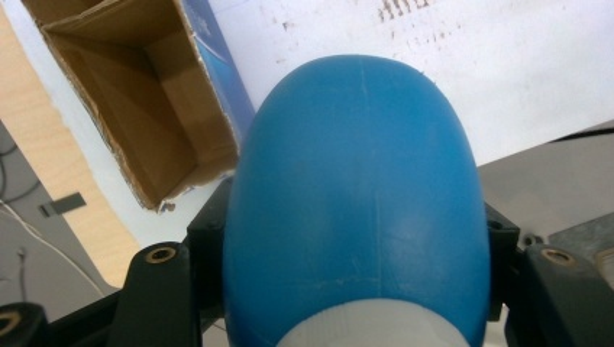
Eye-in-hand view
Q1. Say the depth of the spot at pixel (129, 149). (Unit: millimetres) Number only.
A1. 267

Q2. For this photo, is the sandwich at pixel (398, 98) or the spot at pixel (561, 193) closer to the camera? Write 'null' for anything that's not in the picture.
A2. null

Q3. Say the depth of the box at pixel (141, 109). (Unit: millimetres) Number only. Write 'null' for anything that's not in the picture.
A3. 313

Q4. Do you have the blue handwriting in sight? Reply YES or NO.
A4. NO.

